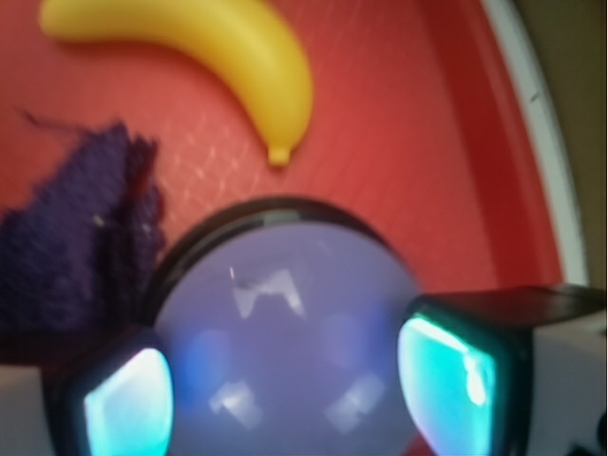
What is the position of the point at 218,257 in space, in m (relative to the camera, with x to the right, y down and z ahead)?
(-0.015, 0.006, 0.070)

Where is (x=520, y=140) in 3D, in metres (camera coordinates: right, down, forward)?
(0.081, -0.032, 0.104)

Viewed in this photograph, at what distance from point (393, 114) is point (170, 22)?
0.079 meters

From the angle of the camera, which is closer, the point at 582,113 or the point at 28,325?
the point at 28,325

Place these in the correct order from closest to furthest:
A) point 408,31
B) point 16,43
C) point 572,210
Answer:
1. point 16,43
2. point 408,31
3. point 572,210

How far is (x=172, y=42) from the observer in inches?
3.51

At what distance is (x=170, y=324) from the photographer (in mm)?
68

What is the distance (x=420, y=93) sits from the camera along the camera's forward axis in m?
0.115

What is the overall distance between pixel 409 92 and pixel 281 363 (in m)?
0.104

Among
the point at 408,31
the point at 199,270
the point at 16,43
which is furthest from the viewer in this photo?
the point at 408,31

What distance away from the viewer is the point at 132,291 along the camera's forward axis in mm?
86

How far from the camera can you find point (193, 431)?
2.67 inches

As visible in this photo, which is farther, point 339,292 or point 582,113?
point 582,113

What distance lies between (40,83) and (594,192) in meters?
0.223

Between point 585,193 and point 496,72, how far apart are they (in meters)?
0.079

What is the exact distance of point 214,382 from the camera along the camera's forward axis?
6.8 centimetres

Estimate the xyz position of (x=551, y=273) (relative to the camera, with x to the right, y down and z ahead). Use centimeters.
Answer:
(9.4, 1.5, 10.5)

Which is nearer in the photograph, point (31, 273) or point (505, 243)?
point (31, 273)

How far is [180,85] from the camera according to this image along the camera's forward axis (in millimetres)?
99

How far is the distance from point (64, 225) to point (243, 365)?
5.7 cm

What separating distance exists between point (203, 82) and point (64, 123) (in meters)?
0.046

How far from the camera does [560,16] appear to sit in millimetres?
116

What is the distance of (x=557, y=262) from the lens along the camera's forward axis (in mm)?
105
